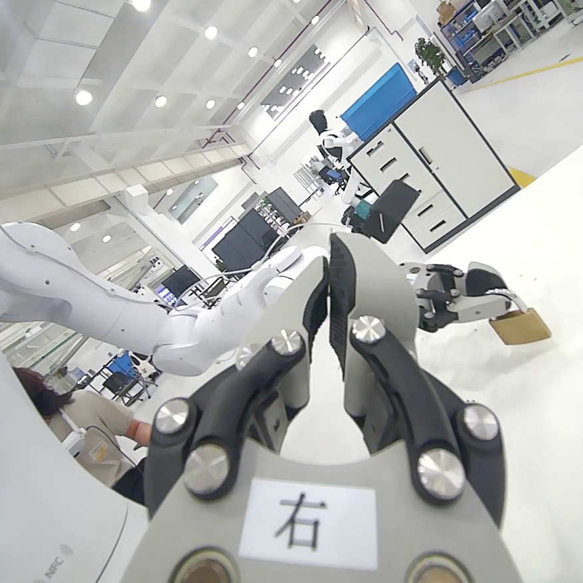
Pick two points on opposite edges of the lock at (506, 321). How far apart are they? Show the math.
Physical span ≈ 3.9 cm
Edge pixels: (494, 331), (527, 307)
Apparent span = √((527 - 494)² + (331 - 307)²) = 41 px
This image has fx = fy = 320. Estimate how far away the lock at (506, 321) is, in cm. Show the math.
Distance = focal length × physical span / apparent span = 320 × 3.9 / 41 = 30.4 cm
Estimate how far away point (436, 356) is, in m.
0.397
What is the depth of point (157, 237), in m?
4.720
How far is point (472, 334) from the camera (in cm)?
37.7
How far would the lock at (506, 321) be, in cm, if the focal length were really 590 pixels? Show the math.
Distance = focal length × physical span / apparent span = 590 × 3.9 / 41 = 56.1 cm
